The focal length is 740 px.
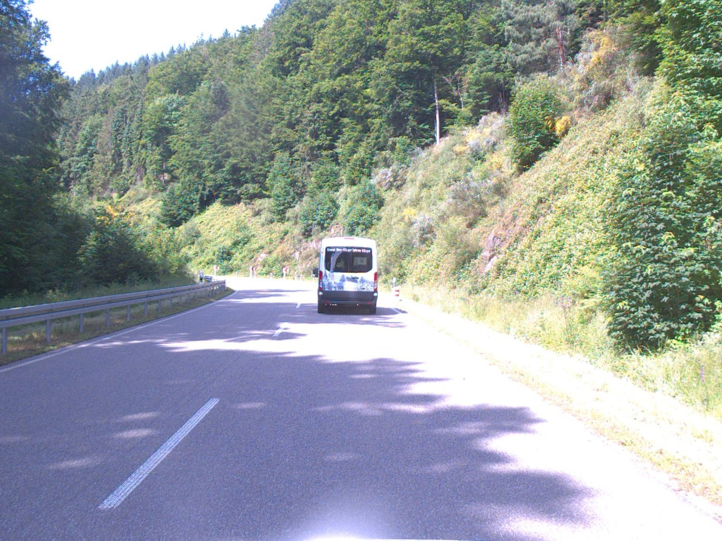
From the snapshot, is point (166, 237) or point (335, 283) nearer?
point (335, 283)

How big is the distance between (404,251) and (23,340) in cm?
4324

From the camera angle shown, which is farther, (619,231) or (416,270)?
(416,270)

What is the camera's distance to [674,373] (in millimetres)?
10497

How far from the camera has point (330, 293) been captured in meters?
23.5

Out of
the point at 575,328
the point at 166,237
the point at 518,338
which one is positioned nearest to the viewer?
the point at 575,328

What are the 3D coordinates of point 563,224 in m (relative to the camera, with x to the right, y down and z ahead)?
(6.99, -1.52, 25.53)

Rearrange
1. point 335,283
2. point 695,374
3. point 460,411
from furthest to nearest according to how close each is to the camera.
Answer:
point 335,283, point 695,374, point 460,411

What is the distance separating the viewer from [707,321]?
12365 mm

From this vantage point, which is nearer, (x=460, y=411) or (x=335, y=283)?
(x=460, y=411)

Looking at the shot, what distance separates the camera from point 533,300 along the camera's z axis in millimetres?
21668

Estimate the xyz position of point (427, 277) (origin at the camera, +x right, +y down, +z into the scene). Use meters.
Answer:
(3.82, 0.41, 42.66)

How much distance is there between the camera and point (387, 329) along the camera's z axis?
746 inches

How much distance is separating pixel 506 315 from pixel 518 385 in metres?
10.5

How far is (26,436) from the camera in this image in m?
6.76

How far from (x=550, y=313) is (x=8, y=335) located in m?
12.0

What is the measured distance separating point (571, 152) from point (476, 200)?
6.83 meters

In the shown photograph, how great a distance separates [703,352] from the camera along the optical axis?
10.4 meters

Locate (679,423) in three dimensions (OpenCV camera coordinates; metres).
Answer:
(3.15, 1.44, 7.29)

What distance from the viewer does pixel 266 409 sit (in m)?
8.02

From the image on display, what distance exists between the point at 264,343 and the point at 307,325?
4.58 metres

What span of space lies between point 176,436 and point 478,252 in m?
28.7

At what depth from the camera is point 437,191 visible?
216 ft
